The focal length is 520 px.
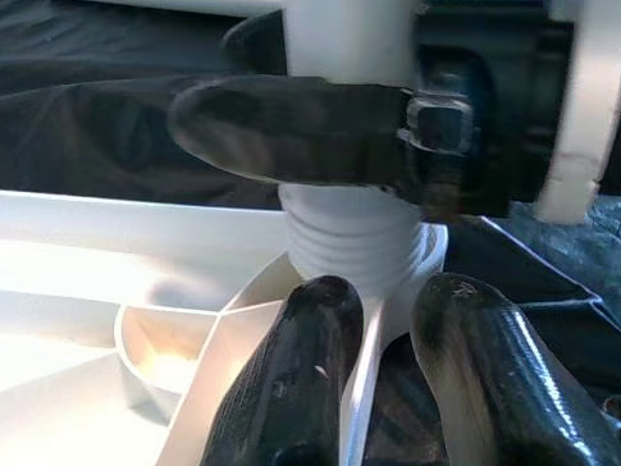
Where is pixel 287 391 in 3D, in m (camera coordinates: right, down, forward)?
(-0.003, 0.020, 0.064)

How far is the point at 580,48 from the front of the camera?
4.07 inches

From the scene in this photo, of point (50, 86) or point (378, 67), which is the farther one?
point (50, 86)

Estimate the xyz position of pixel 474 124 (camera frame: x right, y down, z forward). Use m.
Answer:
(0.038, -0.025, 0.120)

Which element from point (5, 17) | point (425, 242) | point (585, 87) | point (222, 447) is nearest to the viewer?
point (222, 447)

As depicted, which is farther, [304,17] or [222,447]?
[304,17]

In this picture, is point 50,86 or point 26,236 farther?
point 50,86

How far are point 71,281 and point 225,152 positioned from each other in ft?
0.401

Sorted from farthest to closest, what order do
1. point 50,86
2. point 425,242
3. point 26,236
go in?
point 50,86 > point 26,236 > point 425,242

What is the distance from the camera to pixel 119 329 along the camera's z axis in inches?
7.29

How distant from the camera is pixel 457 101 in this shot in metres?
0.111

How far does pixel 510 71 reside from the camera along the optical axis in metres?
0.113

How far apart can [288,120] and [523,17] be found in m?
0.059

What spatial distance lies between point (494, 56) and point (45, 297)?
0.587 feet

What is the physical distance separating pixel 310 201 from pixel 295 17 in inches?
2.01

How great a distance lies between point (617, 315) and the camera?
0.696 ft

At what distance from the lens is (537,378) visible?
0.062m

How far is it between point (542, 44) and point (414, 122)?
0.031m

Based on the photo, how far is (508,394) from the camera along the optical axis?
6.1 centimetres

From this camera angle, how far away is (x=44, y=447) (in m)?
0.174

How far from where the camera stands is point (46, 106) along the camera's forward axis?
0.318 m

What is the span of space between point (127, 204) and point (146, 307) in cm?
5.2

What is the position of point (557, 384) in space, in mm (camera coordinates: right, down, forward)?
(30, 19, 61)
